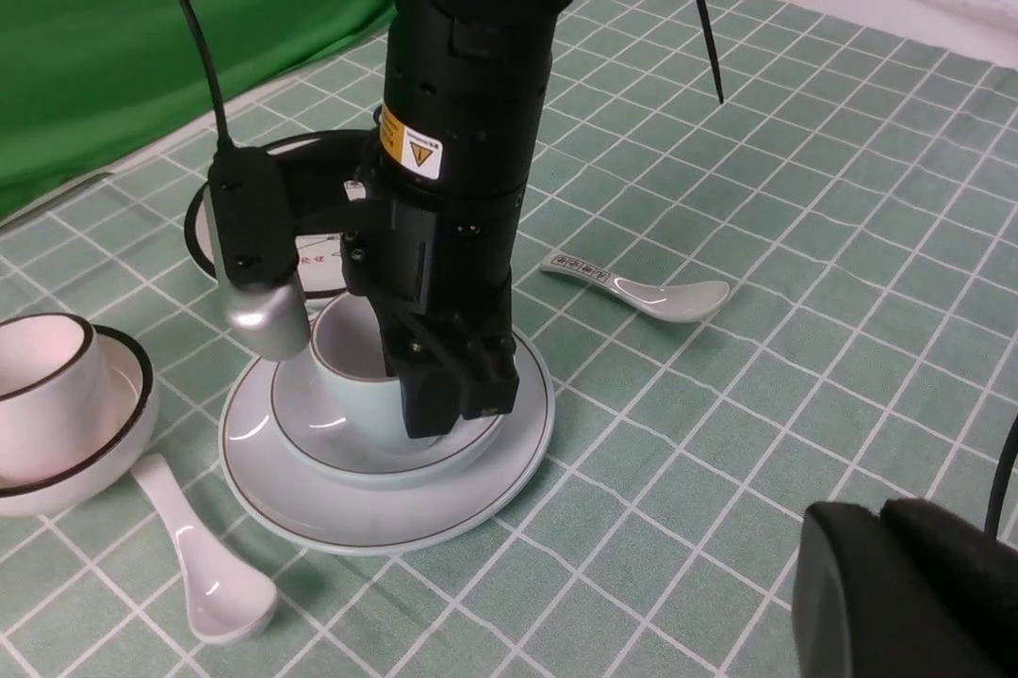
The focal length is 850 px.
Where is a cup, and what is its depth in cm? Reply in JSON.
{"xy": [22, 427], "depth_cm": 39.2}
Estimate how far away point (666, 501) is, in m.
0.45
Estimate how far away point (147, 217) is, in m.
0.62
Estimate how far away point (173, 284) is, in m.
0.57
